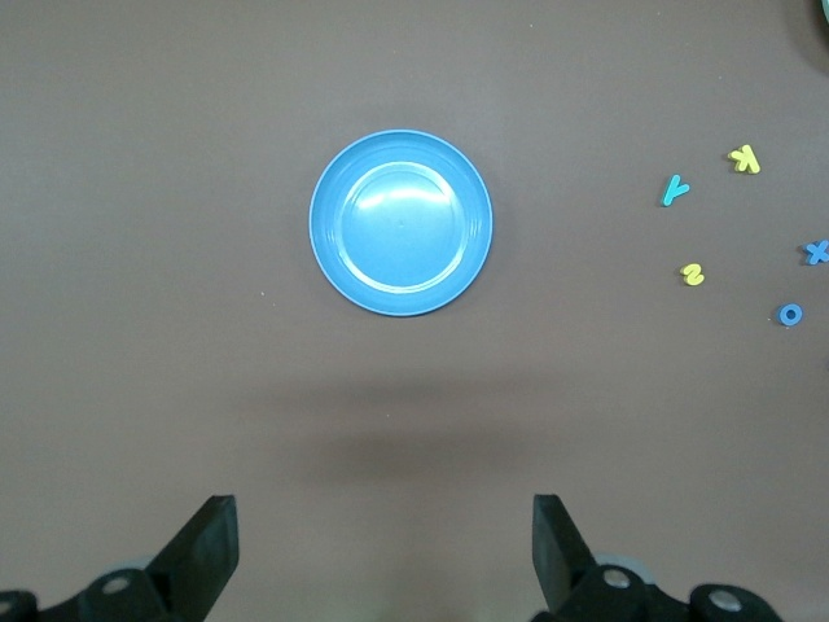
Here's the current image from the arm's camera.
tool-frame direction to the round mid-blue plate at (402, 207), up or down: Up.
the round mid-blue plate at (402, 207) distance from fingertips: 43.0 cm.
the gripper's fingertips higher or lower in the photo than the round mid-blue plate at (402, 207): Lower.
